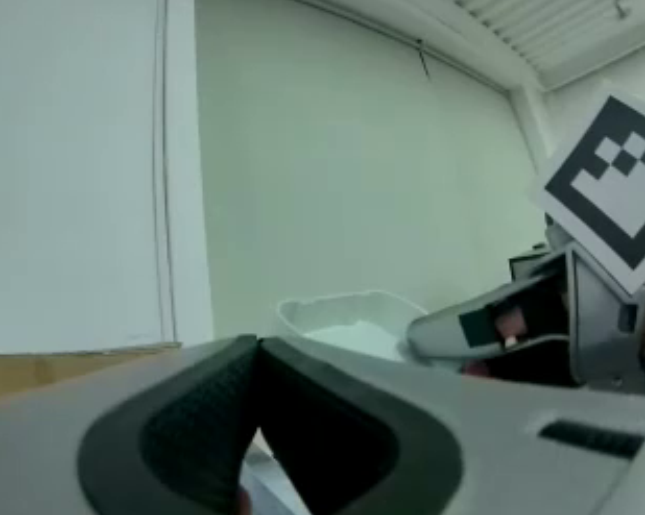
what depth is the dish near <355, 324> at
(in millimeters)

242mm.

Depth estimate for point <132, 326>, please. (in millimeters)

672mm.

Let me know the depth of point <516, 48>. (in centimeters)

307.6cm.

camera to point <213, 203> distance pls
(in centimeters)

102.7cm.

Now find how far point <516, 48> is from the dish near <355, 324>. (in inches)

174.9in.

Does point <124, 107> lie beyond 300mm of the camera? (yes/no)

Yes.

